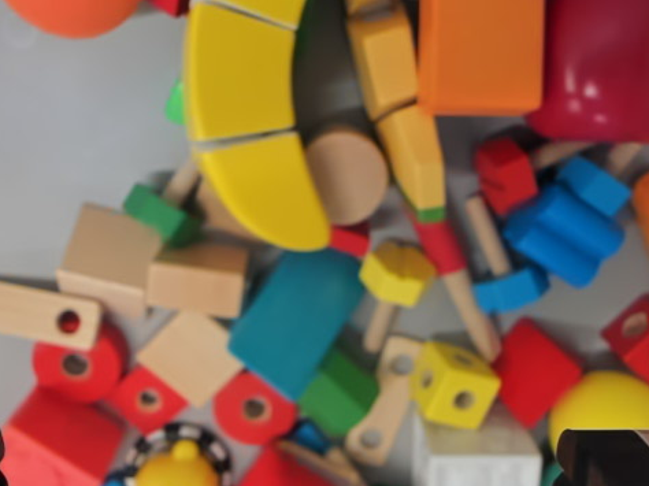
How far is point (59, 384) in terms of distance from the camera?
37.0cm

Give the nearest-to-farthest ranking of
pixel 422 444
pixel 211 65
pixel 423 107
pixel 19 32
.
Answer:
1. pixel 211 65
2. pixel 423 107
3. pixel 19 32
4. pixel 422 444

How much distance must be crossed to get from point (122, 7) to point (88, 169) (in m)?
0.100

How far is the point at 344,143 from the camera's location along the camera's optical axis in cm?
30.3

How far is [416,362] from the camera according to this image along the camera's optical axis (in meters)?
0.381

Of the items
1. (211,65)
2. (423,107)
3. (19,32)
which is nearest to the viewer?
(211,65)

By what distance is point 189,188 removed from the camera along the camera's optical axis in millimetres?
336

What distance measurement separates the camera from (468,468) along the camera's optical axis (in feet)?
1.144

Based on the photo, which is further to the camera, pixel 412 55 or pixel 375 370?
pixel 375 370

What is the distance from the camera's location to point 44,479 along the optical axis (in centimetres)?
34.4

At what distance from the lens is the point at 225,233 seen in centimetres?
36.2

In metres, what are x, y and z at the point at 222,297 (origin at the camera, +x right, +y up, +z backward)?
(-0.049, -0.026, -0.328)

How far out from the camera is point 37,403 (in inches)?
14.16

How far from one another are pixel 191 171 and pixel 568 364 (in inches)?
8.29

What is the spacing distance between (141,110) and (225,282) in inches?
3.80

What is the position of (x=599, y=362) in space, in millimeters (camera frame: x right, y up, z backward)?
(153, -67, -390)

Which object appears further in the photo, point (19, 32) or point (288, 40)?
point (19, 32)

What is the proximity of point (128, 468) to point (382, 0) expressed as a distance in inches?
11.35

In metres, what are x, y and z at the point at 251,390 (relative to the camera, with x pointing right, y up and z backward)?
(-0.040, -0.081, -0.376)

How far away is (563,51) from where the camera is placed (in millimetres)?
280

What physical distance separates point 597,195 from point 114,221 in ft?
0.777

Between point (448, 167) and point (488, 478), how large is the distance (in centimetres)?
15.9

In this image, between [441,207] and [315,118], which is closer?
[441,207]
